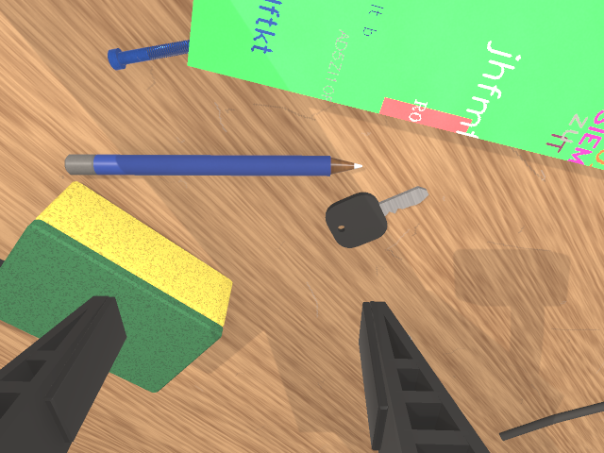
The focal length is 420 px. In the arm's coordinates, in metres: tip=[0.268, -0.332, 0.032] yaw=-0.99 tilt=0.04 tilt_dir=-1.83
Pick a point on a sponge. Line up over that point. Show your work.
Sponge: at (123, 267)
Where the gripper would land: (261, 193)
Error right in the image ~ -0.059 m
Error up in the image ~ -0.019 m
Image right, in the arm's axes = (cos(yaw), sin(yaw)) = (cos(-0.99), sin(-0.99)) = (0.549, -0.836)
Image up, in the arm's axes = (-sin(yaw), cos(yaw)) = (0.836, 0.549)
Move = error right * image right + error up * image up = -0.059 * (0.549, -0.836) + (-0.019) * (0.836, 0.549) = (-0.048, 0.039) m
Goal = tip + move = (0.268, -0.332) + (-0.048, 0.039) = (0.220, -0.293) m
Distance to move = sqrt((-0.048)**2 + 0.039**2) = 0.062 m
Lined up already (within 0.02 m)? 0.062 >= 0.02, so no
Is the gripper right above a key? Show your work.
Key: at (366, 215)
Where the gripper would land: (261, 193)
Error right in the image ~ 0.052 m
Error up in the image ~ -0.010 m
Image right, in the arm's axes = (cos(yaw), sin(yaw)) = (cos(-0.99), sin(-0.99)) = (0.549, -0.836)
Image up, in the arm's axes = (-sin(yaw), cos(yaw)) = (0.836, 0.549)
Move = error right * image right + error up * image up = 0.052 * (0.549, -0.836) + (-0.010) * (0.836, 0.549) = (0.020, -0.049) m
Goal = tip + move = (0.268, -0.332) + (0.020, -0.049) = (0.288, -0.381) m
Distance to move = sqrt(0.020**2 + (-0.049)**2) = 0.053 m
Lined up (within 0.02 m)? 0.053 >= 0.02, so no
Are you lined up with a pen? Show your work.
Pen: at (206, 165)
Where the gripper would land: (261, 193)
Error right in the image ~ -0.023 m
Error up in the image ~ 0.018 m
Image right, in the arm's axes = (cos(yaw), sin(yaw)) = (cos(-0.99), sin(-0.99)) = (0.549, -0.836)
Image up, in the arm's axes = (-sin(yaw), cos(yaw)) = (0.836, 0.549)
Move = error right * image right + error up * image up = -0.023 * (0.549, -0.836) + 0.018 * (0.836, 0.549) = (0.002, 0.029) m
Goal = tip + move = (0.268, -0.332) + (0.002, 0.029) = (0.270, -0.303) m
Distance to move = sqrt(0.002**2 + 0.029**2) = 0.029 m
Lined up (within 0.02 m)? 0.029 >= 0.02, so no
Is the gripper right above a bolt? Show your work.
Bolt: at (145, 54)
Where the gripper would land: (261, 193)
Error right in the image ~ -0.041 m
Error up in the image ~ 0.064 m
Image right, in the arm's axes = (cos(yaw), sin(yaw)) = (cos(-0.99), sin(-0.99)) = (0.549, -0.836)
Image up, in the arm's axes = (-sin(yaw), cos(yaw)) = (0.836, 0.549)
Move = error right * image right + error up * image up = -0.041 * (0.549, -0.836) + 0.064 * (0.836, 0.549) = (0.031, 0.069) m
Goal = tip + move = (0.268, -0.332) + (0.031, 0.069) = (0.299, -0.263) m
Distance to move = sqrt(0.031**2 + 0.069**2) = 0.076 m
Lined up (within 0.02 m)? 0.076 >= 0.02, so no
